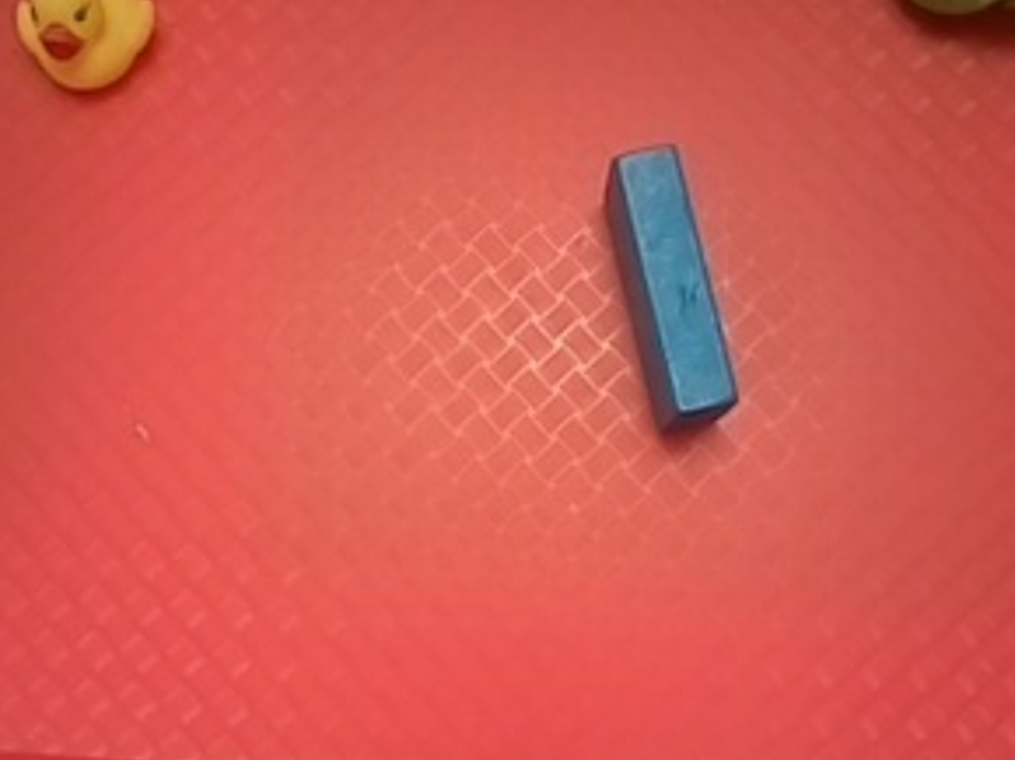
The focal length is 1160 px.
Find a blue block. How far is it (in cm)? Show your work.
Position in the image: (649, 208)
Opposite edges: (636, 152), (700, 421)
Size in pixels = sqrt((700 - 636)^2 + (421 - 152)^2) = 277 px
True size: about 6.4 cm
Distance = focal length * true size / size in pixels = 1160 * 6.4 / 277 = 26.8 cm
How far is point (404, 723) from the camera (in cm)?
28.3
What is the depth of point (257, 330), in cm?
29.5
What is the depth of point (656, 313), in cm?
26.5
